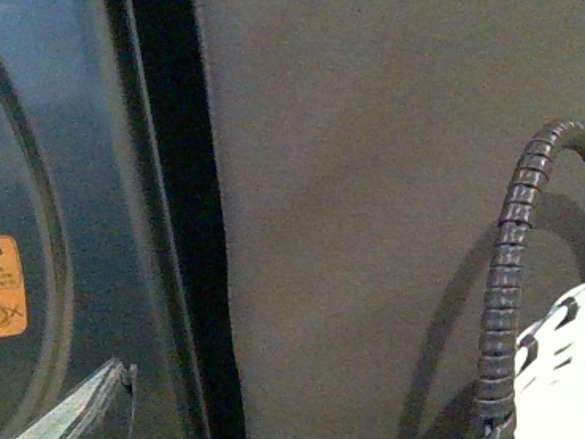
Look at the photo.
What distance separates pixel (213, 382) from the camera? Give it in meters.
0.378 meters

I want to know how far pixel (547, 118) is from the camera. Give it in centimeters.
28.0 centimeters

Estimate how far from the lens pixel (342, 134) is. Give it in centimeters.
29.1 centimeters

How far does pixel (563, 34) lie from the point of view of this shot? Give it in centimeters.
26.3 centimeters

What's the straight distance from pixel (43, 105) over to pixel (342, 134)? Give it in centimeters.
12.9 centimeters

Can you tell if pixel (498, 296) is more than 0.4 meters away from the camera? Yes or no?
no

